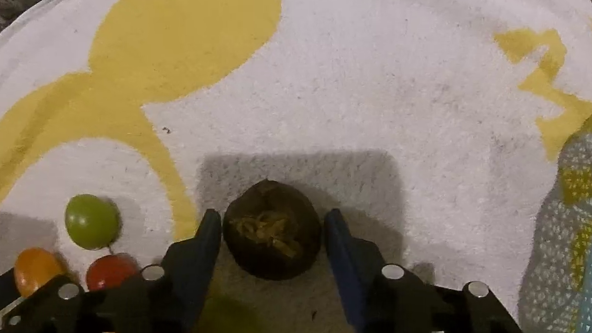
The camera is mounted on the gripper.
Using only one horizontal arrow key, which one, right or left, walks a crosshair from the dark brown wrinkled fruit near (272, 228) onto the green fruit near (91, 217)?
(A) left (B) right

A

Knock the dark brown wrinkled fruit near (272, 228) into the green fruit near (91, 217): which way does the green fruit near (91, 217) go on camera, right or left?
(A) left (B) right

A

